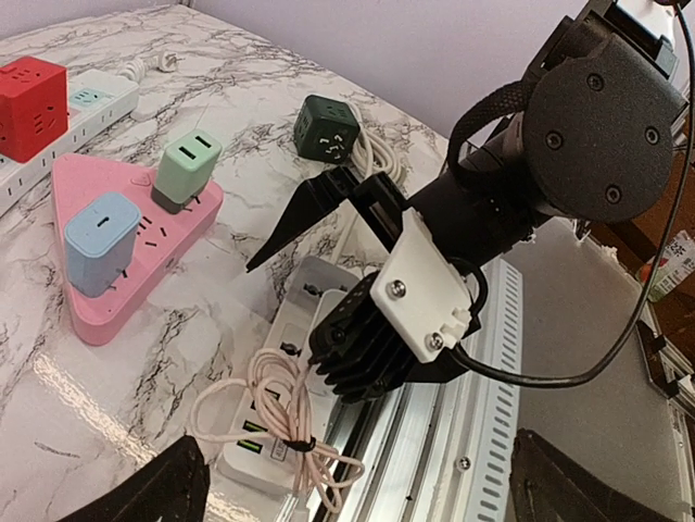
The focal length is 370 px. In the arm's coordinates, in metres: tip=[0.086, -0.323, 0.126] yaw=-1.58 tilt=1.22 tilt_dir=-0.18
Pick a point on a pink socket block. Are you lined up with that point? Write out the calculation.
Pink socket block: at (83, 178)
Where the gripper would land if lowered vertically: (269, 498)
Gap right in the image ≈ -0.169 m
Gap up in the image ≈ 0.155 m
Image right, in the arm's axes = (cos(yaw), sin(yaw)) = (cos(-1.58), sin(-1.58)) = (-0.009, -1.000)
Image up, in the arm's axes = (-sin(yaw), cos(yaw)) = (1.000, -0.009)
Move = gap right * image right + gap up * image up = -0.169 * (-0.009, -1.000) + 0.155 * (1.000, -0.009) = (0.157, 0.168) m
Goal = tip + move = (0.086, -0.323) + (0.157, 0.168) = (0.243, -0.155) m
Length of the move = sqrt(0.157^2 + 0.168^2) = 0.230 m
Lined up (within 0.02 m)? 0.230 >= 0.02, so no
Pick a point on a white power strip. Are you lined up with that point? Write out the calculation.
White power strip: at (102, 97)
Where the gripper would land if lowered vertically: (269, 498)
Gap right in the image ≈ -0.235 m
Gap up in the image ≈ 0.290 m
Image right, in the arm's axes = (cos(yaw), sin(yaw)) = (cos(-1.58), sin(-1.58)) = (-0.009, -1.000)
Image up, in the arm's axes = (-sin(yaw), cos(yaw)) = (1.000, -0.009)
Move = gap right * image right + gap up * image up = -0.235 * (-0.009, -1.000) + 0.290 * (1.000, -0.009) = (0.292, 0.232) m
Goal = tip + move = (0.086, -0.323) + (0.292, 0.232) = (0.378, -0.091) m
Length of the move = sqrt(0.292^2 + 0.232^2) = 0.373 m
Lined up (within 0.02 m)? 0.373 >= 0.02, so no
